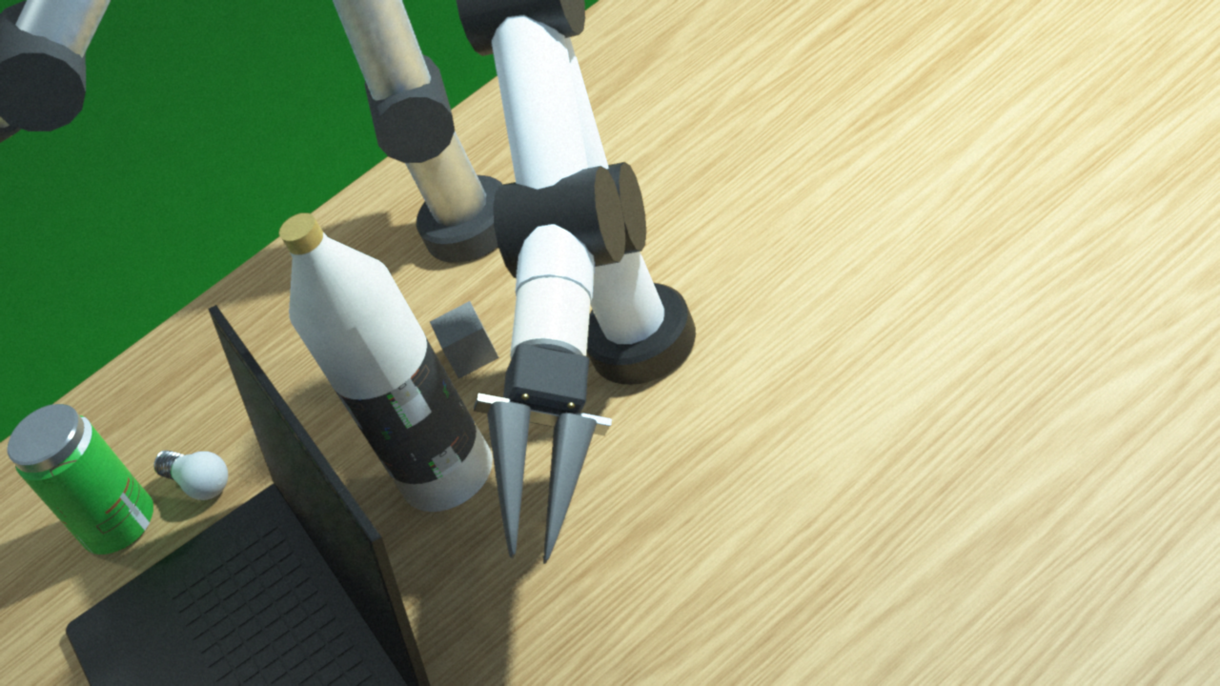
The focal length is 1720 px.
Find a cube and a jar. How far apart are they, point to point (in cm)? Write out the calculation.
Cube: at (463, 339), depth ≈ 159.6 cm
Jar: at (80, 478), depth ≈ 153.7 cm
Gap across the image ≈ 35.9 cm
Depth gap = 159.6 - 153.7 = 5.9 cm
Straight-line distance = √(gap across the image² + depth gap²) = √(35.9² + 5.9²) = 36.4 cm
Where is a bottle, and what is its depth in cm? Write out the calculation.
Pixel: (383, 369)
Opposite edges: (333, 387), (422, 331)
Span in pixels = √((422 - 333)² + (387 - 331)²) = 105 px
True span ≈ 8.5 cm
Distance = focal length × true span / span in pixels = 1720 × 8.5 / 105 = 139.2 cm
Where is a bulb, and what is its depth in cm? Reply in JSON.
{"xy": [193, 473], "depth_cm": 158.7}
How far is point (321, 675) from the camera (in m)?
1.415
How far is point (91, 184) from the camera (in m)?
3.542
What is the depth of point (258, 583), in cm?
150.7
